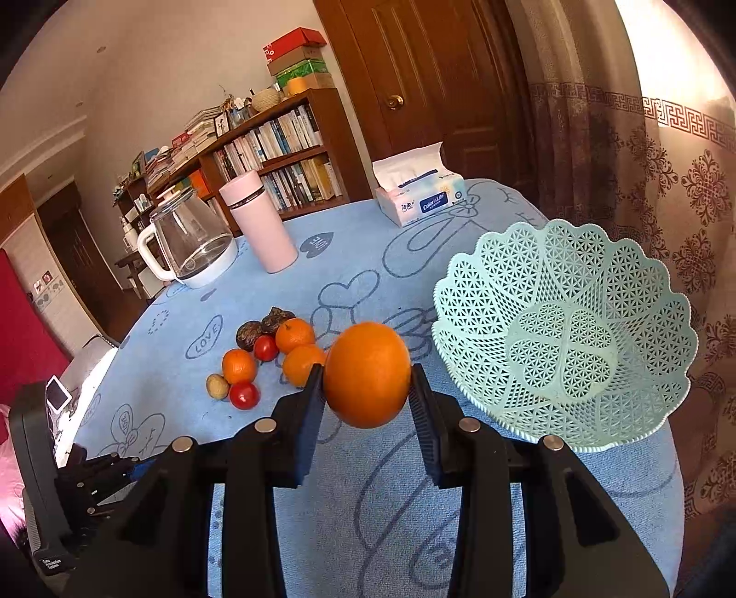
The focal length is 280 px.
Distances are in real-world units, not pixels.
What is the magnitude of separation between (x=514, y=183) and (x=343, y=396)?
130.0cm

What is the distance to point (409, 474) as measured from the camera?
16.1 centimetres

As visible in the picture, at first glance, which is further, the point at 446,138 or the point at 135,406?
the point at 446,138

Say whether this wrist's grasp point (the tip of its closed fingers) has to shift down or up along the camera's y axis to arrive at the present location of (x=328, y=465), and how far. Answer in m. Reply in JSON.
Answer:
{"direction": "down", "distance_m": 0.084}

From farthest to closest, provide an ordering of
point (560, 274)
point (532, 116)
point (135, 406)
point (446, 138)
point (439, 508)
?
point (446, 138) > point (532, 116) > point (135, 406) > point (560, 274) > point (439, 508)

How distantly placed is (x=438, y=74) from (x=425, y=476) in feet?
4.27

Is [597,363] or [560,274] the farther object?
[560,274]

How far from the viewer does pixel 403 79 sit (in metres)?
0.93

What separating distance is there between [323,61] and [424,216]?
1.14 metres

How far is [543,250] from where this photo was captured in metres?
0.23

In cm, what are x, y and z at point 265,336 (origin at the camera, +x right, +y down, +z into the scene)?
(-10.5, 3.6, 28.4)

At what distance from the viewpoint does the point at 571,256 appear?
217 millimetres

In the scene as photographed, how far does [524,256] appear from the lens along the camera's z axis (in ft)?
0.78

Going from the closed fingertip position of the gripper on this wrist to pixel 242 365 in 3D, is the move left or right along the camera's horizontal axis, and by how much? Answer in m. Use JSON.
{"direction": "left", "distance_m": 0.123}

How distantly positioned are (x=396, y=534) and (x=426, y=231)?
1.157 feet

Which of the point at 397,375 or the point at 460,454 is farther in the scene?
the point at 397,375

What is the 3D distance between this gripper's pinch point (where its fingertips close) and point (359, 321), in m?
0.16

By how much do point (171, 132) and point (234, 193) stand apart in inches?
69.38

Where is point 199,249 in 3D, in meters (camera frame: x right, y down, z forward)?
(-0.320, -0.100, 0.474)

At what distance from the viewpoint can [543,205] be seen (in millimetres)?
857

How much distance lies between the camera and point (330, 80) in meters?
0.99

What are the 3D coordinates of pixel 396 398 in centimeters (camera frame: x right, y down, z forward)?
(1.2, 3.8, 10.6)

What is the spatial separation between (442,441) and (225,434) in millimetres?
235

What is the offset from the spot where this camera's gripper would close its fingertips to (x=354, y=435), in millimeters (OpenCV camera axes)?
(-9, 64, 66)

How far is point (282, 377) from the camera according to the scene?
0.26 metres

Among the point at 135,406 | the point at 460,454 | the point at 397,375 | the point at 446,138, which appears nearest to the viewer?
the point at 460,454

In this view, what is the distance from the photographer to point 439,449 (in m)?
0.07
